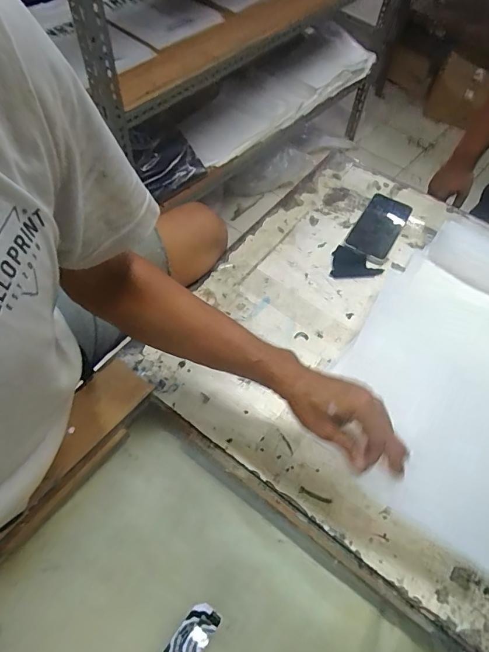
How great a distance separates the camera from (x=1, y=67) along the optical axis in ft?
0.69

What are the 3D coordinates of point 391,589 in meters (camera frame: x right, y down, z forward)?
(0.162, 0.292, 0.456)

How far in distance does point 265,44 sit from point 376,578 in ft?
4.47

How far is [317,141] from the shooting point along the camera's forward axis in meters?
1.88

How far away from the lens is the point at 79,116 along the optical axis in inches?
10.48

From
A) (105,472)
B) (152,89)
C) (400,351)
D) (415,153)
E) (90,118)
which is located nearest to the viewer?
(90,118)

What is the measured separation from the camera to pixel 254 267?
0.69 metres

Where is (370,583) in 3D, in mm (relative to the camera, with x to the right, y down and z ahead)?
(141, 287, 458)

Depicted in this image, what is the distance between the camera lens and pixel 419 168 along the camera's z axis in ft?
6.46

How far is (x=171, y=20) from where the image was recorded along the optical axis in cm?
113.9

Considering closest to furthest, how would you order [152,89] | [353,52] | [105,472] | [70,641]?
[70,641] < [105,472] < [152,89] < [353,52]

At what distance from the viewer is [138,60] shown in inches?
41.03

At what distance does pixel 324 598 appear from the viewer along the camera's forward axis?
0.48 meters

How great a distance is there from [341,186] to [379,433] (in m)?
0.53

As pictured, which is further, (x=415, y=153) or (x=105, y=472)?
(x=415, y=153)

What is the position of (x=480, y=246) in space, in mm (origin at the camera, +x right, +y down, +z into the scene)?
(366, -123, 639)

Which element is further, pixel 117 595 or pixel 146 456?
pixel 146 456

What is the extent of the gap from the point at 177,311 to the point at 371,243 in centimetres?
41.5

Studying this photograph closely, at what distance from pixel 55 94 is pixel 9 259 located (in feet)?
0.33

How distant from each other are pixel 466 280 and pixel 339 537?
1.404ft

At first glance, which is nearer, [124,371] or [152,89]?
[124,371]

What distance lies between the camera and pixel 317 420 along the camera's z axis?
16.83 inches

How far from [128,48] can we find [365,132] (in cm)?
138.4
